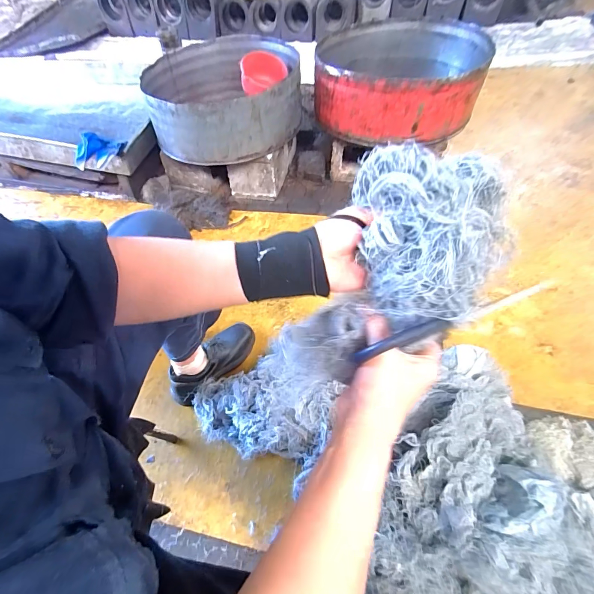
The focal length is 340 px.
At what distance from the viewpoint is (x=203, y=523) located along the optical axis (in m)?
0.662

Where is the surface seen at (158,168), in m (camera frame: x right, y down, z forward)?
(-0.569, -0.514, 1.352)

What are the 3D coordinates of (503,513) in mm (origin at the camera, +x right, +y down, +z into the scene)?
(313, 335, 530)

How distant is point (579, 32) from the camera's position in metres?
2.011

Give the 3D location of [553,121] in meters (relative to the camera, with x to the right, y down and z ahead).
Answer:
(1.039, -0.711, 1.531)

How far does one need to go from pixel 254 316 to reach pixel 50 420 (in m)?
0.743

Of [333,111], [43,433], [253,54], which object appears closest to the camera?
[43,433]

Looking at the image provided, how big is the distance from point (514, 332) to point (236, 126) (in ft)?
3.237

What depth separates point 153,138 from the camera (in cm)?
129.3

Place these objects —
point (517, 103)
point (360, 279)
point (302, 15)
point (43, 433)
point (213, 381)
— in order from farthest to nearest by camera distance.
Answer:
point (302, 15)
point (517, 103)
point (213, 381)
point (360, 279)
point (43, 433)

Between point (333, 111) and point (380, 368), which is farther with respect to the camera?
point (333, 111)

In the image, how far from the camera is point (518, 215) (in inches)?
48.27

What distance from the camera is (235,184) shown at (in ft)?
4.201

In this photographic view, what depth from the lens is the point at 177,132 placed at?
1110mm

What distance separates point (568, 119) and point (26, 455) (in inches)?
79.23

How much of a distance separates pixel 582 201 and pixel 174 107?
4.473 ft

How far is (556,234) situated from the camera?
1162 mm

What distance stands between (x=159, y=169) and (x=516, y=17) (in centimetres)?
223.0

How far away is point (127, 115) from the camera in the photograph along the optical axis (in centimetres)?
155.1

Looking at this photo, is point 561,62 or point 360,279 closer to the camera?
point 360,279

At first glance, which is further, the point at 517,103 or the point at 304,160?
the point at 517,103

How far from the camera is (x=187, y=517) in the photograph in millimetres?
665

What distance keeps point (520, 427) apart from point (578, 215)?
84.1 centimetres
